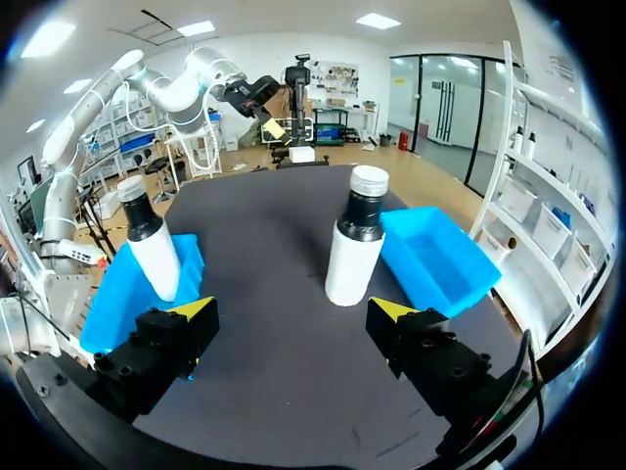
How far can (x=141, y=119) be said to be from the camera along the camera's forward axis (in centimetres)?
273.6

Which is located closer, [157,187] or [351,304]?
[351,304]

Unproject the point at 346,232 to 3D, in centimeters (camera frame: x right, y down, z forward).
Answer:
(5.0, 0.4, 22.8)

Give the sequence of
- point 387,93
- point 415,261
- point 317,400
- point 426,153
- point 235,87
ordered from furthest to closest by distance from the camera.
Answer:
point 387,93 > point 426,153 > point 235,87 > point 415,261 > point 317,400

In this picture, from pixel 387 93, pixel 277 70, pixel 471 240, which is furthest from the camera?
pixel 387 93

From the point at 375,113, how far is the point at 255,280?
5.157 meters

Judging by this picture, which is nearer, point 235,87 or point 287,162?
point 235,87

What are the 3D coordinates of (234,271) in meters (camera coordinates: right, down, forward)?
(-0.120, 0.075, 0.349)

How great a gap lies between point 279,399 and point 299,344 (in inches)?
3.24

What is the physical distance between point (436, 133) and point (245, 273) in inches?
178.29

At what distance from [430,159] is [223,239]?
4534 millimetres

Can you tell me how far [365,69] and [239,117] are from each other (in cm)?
309.6

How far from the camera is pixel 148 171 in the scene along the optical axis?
1.957m

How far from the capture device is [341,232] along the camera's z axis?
0.234 m

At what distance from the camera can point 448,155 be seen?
3100 millimetres

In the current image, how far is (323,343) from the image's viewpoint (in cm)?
24.5

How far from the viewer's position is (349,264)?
246mm

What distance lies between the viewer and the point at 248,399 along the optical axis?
6.98 inches

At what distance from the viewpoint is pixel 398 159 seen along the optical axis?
3.438 metres

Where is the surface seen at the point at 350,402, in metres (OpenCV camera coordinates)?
(0.057, 0.204, 0.174)

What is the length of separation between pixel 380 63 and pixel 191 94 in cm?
524.8

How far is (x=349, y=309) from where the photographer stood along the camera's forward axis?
11.35 inches

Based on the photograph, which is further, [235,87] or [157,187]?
[157,187]
